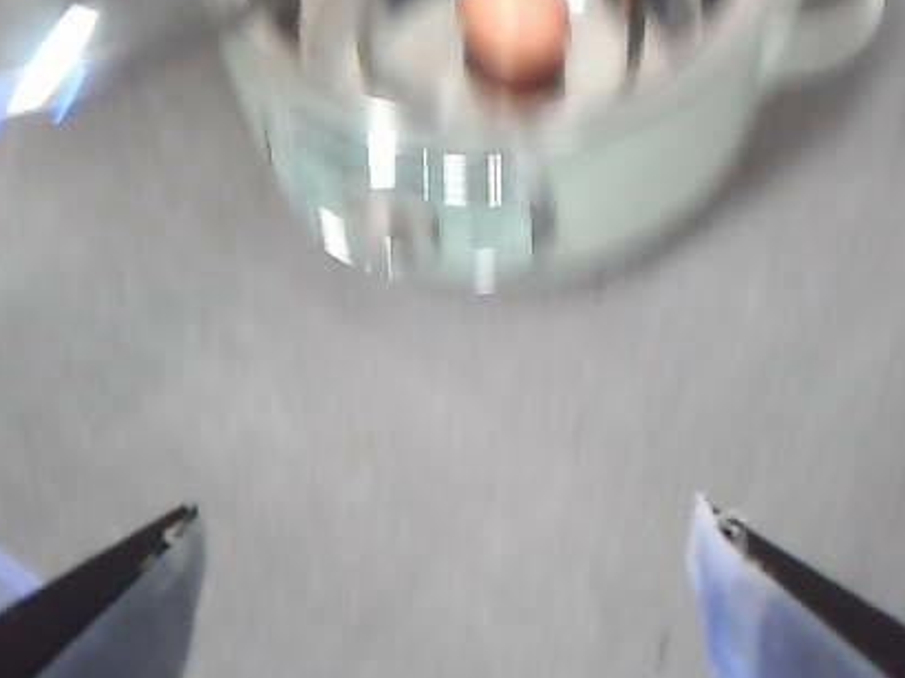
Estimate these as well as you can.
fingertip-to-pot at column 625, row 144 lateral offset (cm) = right by 5.8
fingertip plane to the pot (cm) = 24.2
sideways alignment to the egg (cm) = right by 2.3
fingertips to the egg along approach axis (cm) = 37.4
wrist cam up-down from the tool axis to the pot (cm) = up by 0.9
